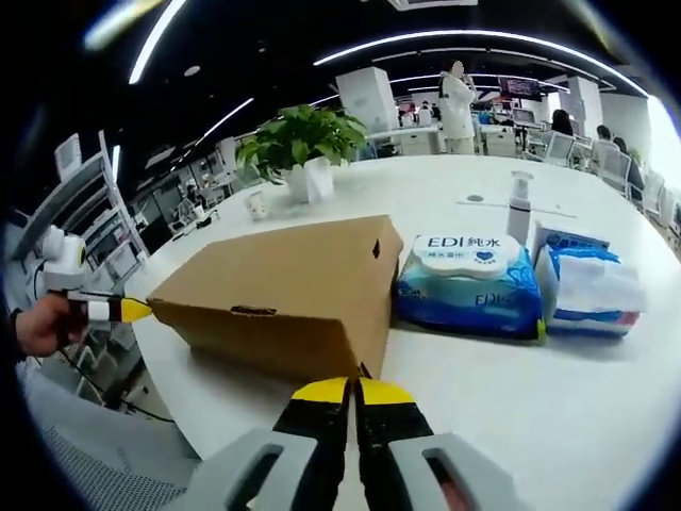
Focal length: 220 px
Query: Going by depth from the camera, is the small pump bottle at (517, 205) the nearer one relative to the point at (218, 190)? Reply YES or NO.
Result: YES
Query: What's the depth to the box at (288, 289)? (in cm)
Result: around 13.6 cm
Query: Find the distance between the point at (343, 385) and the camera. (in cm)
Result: around 9.8 cm
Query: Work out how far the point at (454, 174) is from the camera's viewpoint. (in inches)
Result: around 23.5 in
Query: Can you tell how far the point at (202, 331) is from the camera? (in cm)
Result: around 18.2 cm
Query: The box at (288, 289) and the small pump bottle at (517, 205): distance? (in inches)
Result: around 9.9 in
